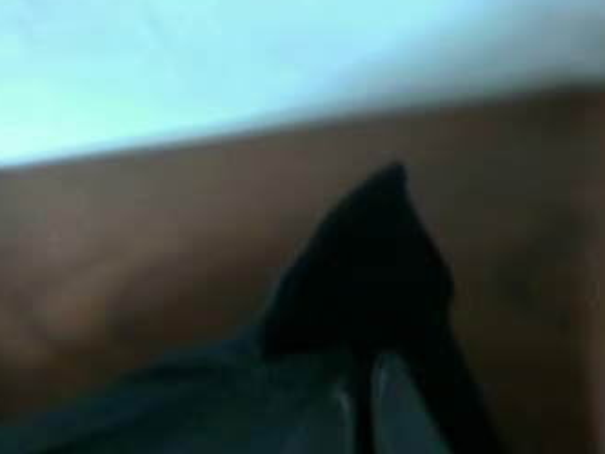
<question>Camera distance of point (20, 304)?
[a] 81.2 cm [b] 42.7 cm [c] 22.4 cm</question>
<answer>b</answer>
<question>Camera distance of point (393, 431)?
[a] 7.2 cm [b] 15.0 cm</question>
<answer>a</answer>
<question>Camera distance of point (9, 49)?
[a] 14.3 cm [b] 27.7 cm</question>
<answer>b</answer>
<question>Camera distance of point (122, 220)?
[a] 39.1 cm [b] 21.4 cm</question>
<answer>a</answer>
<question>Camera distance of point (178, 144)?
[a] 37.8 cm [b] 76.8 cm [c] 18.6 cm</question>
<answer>a</answer>
